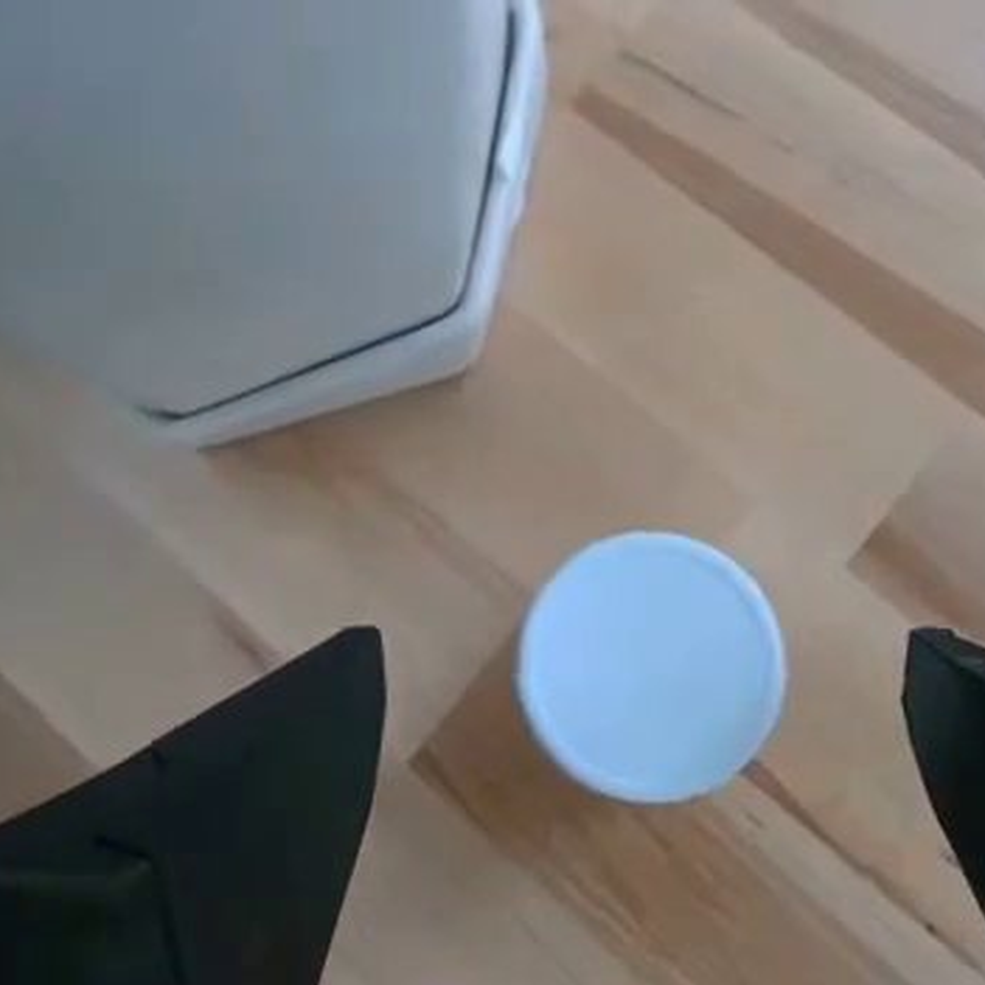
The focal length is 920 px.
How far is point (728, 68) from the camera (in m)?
0.208
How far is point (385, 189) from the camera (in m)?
0.133
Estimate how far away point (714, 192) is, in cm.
20.5
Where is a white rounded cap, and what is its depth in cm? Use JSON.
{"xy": [652, 655], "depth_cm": 12.1}
